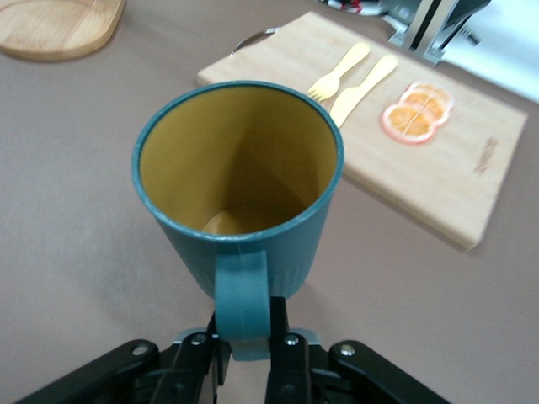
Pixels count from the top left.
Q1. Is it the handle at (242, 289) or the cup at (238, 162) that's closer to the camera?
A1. The handle

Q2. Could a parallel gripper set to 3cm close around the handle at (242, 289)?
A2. Yes

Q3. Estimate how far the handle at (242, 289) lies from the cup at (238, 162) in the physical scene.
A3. 9.3cm

